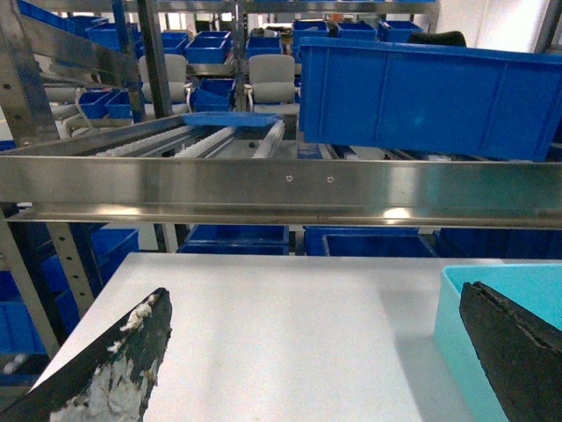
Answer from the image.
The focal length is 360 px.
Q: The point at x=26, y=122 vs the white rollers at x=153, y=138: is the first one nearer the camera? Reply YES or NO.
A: YES
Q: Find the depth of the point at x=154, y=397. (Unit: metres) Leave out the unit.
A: 0.375
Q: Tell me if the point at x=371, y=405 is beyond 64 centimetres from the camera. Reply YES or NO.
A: NO
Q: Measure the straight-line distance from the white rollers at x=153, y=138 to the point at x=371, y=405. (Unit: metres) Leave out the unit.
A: 0.794
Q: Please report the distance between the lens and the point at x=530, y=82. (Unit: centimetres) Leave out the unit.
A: 58.4
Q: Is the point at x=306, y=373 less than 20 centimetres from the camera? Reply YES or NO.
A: NO
